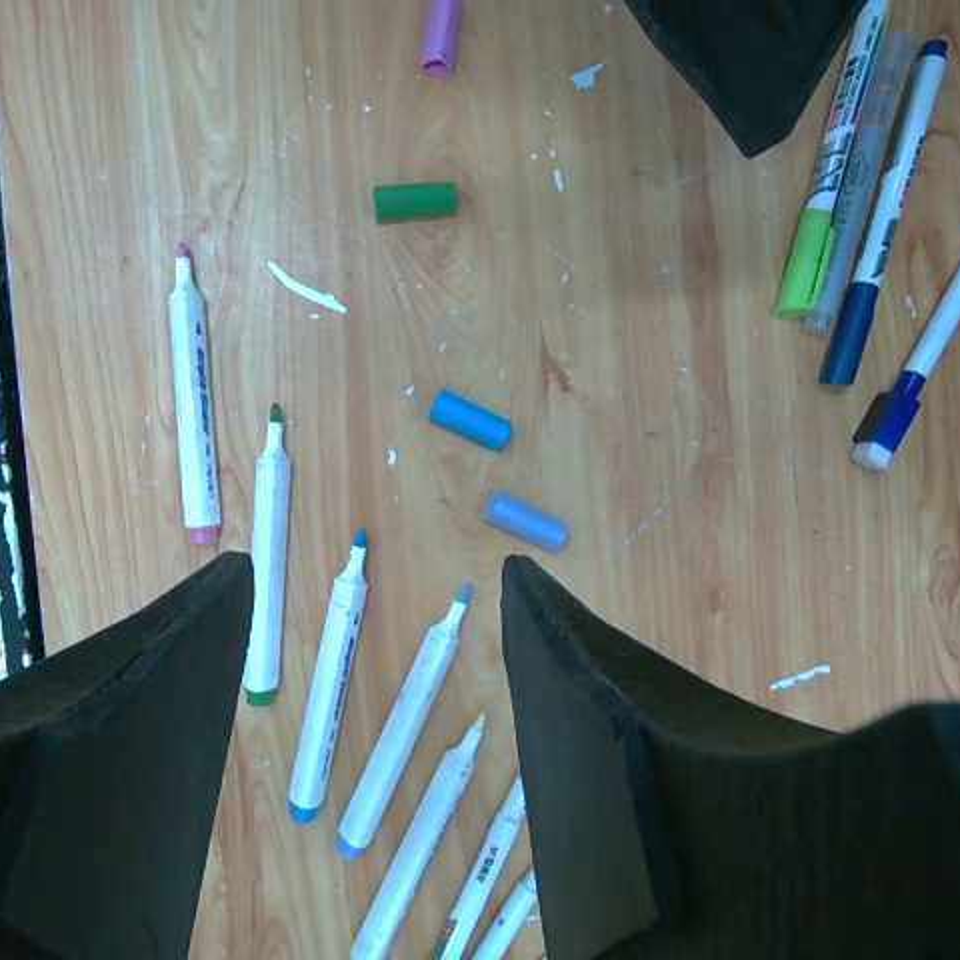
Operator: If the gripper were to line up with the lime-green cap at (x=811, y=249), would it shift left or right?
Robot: right
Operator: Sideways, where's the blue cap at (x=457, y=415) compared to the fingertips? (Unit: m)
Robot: 0.025 metres right
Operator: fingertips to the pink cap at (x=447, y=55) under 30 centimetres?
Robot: yes
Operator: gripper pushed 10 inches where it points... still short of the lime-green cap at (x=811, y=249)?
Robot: no
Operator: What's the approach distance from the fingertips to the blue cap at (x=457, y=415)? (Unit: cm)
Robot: 12.4 centimetres
